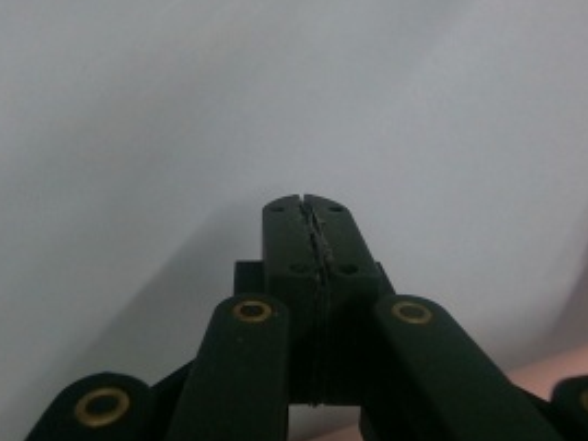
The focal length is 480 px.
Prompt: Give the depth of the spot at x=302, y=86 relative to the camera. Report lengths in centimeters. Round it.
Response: 15 cm, roughly.

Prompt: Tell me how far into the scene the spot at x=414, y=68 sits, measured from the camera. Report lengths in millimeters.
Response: About 156 mm from the camera.

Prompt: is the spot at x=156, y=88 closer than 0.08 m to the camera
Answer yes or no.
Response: No

